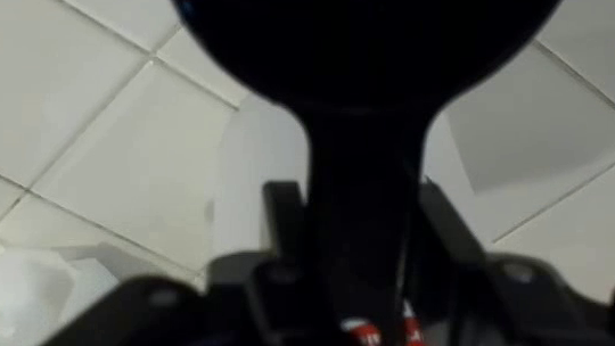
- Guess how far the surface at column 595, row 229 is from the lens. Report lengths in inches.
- I'd estimate 19.0 inches.
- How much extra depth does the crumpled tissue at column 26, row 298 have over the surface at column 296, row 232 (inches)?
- It's 11.7 inches deeper.
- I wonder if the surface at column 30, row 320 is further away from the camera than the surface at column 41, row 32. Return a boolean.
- True
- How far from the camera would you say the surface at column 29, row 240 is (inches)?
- About 17.7 inches from the camera.
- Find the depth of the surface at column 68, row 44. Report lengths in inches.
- Close to 14.3 inches.
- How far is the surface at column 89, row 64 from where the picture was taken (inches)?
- It's roughly 14.6 inches from the lens.
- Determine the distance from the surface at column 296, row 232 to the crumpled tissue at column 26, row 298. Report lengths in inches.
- Estimated: 13.4 inches.
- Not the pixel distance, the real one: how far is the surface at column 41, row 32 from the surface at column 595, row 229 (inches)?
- Roughly 12.4 inches in a straight line.
